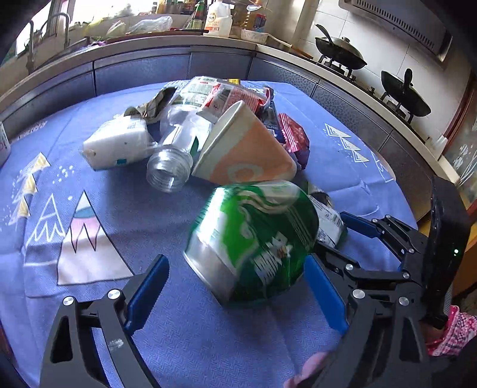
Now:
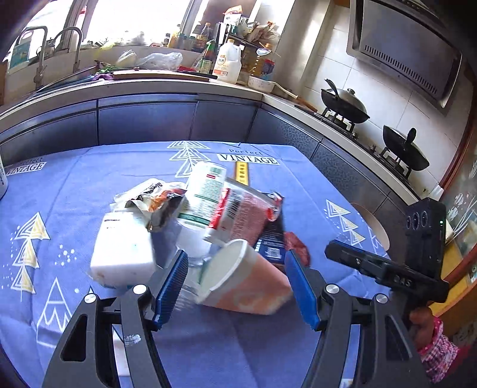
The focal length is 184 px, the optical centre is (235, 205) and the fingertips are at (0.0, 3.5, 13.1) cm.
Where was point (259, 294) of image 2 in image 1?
[257, 170]
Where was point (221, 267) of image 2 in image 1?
[215, 132]
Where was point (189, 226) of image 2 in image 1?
[182, 109]
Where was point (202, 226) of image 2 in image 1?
[194, 107]
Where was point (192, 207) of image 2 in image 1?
[185, 98]
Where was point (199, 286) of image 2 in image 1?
[191, 159]
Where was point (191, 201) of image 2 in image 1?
[185, 95]
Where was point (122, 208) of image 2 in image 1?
[121, 117]
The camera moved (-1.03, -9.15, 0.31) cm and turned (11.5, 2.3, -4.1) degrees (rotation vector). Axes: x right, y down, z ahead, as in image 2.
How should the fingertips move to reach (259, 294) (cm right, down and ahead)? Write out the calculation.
In image 1: (257, 170)
Lens distortion: too large to triangulate
Depth by eye ≈ 14.9 cm
Right of the camera ≈ 2.1 cm
Down from the camera ≈ 7.9 cm
From the fingertips = (right, down, depth) - fingertips = (2.1, 7.9, 14.9) - (0.0, 3.5, 13.1) = (2.1, 4.4, 1.8) cm
Between the fingers? no
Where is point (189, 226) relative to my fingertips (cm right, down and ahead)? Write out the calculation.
In image 1: (182, 109)
Lens distortion: too large to triangulate
Depth by eye ≈ 17.9 cm
Right of the camera ≈ -4.7 cm
Down from the camera ≈ 2.1 cm
From the fingertips = (right, down, depth) - fingertips = (-4.7, 2.1, 17.9) - (0.0, 3.5, 13.1) = (-4.7, -1.4, 4.8) cm
Between the fingers? no
